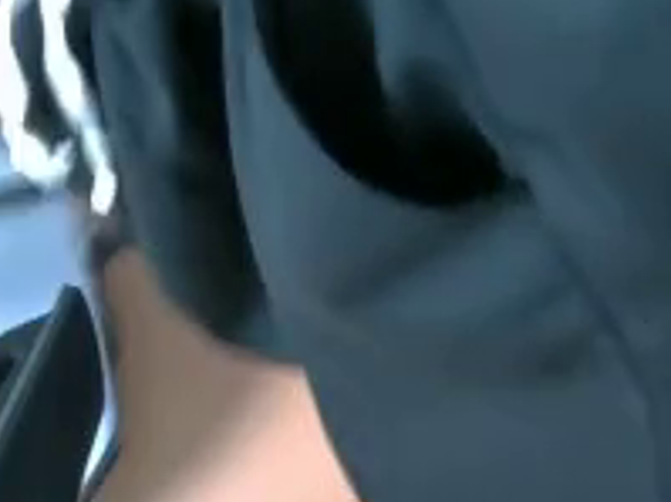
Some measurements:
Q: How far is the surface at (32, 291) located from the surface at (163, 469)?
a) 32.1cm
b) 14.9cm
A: a) 32.1cm
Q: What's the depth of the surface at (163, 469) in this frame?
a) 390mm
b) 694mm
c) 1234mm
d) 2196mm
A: c) 1234mm
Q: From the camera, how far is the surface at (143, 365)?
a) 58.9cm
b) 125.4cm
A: b) 125.4cm
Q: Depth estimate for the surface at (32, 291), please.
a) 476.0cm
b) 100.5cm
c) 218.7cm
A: b) 100.5cm
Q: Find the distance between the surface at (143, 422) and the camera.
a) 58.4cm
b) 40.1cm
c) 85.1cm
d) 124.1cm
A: d) 124.1cm
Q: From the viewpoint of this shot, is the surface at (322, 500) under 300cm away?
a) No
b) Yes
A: b) Yes
